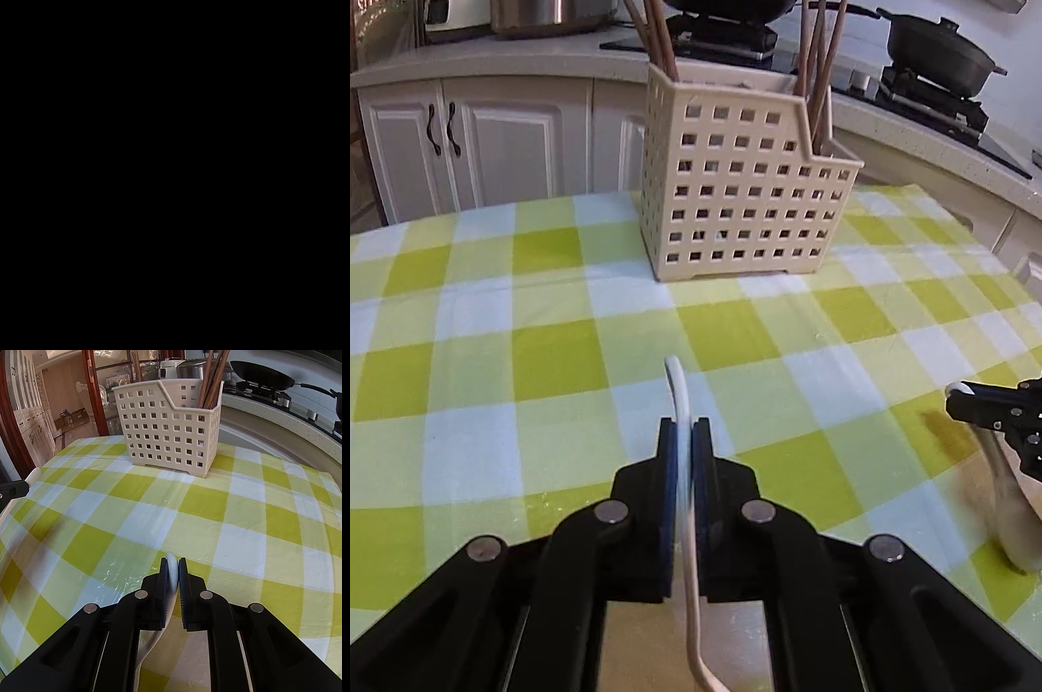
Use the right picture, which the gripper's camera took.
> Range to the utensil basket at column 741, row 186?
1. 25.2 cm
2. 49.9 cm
1. 25.2 cm
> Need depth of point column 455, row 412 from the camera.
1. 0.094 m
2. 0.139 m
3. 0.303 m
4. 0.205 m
4. 0.205 m
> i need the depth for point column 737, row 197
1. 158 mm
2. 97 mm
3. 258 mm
3. 258 mm
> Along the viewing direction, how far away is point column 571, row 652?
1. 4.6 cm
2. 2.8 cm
1. 4.6 cm
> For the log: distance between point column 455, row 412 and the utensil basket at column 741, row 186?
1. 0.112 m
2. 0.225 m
2. 0.225 m
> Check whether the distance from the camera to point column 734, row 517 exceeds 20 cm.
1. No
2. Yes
1. No
